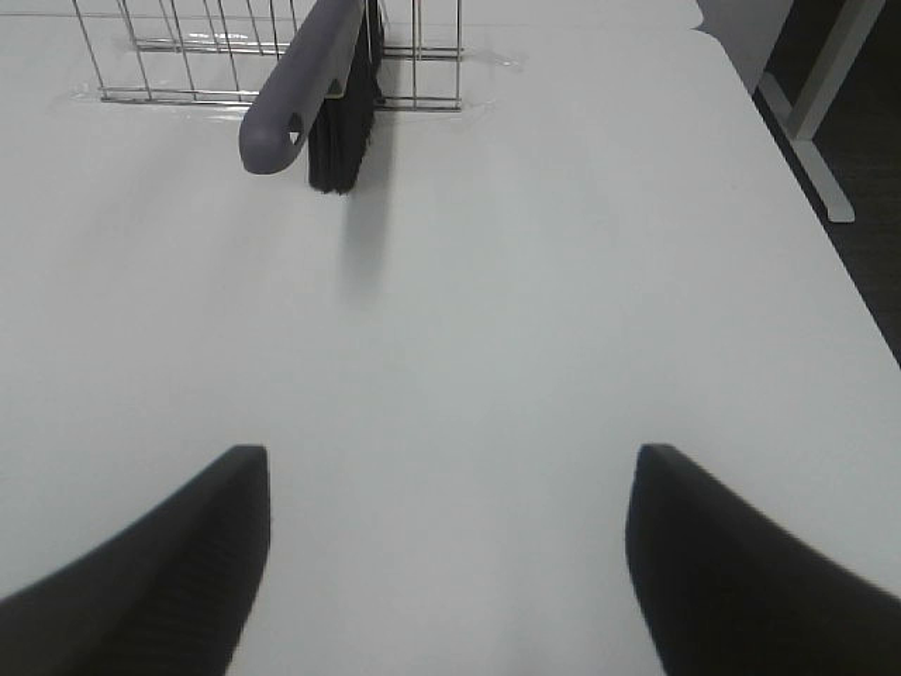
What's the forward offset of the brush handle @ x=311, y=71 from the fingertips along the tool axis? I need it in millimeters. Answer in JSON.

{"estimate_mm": 322}

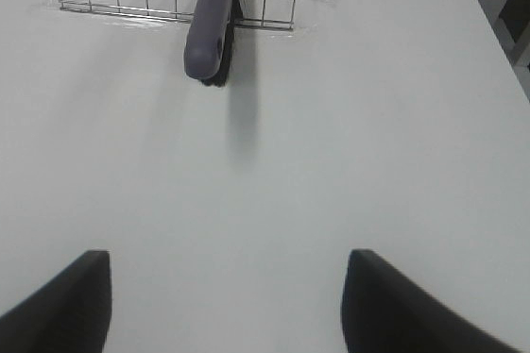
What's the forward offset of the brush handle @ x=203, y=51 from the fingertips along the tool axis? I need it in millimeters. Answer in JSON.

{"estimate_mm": 248}

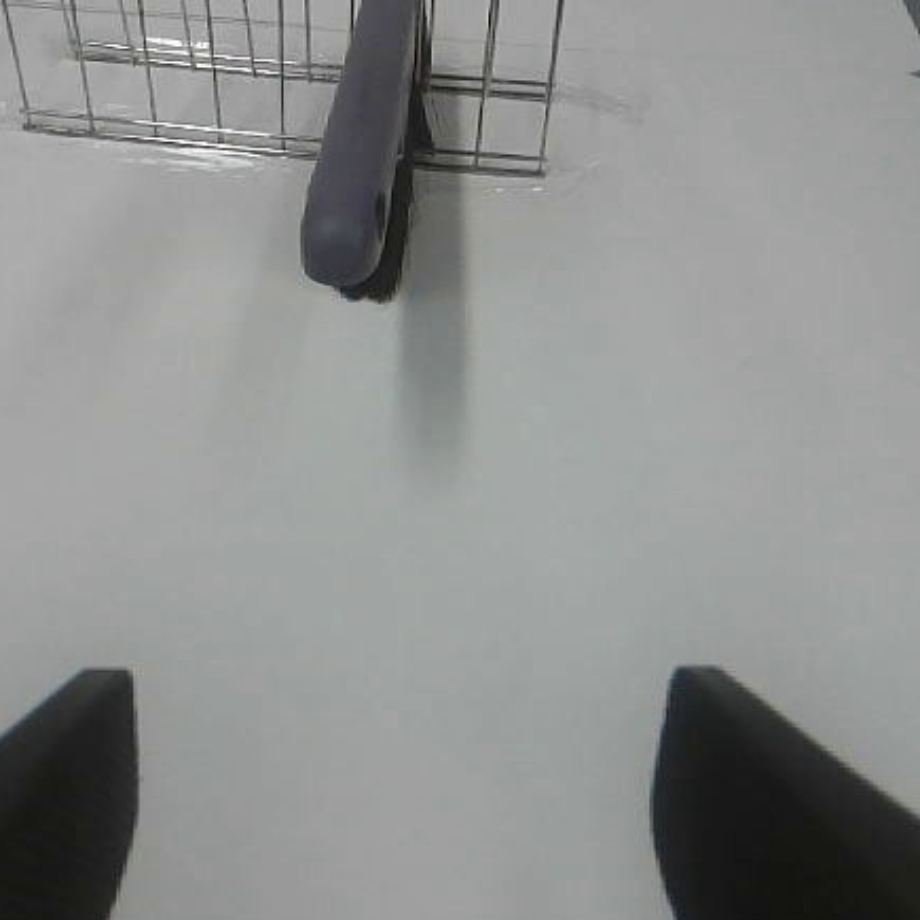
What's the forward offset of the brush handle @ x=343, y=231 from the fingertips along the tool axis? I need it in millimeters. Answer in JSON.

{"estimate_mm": 248}

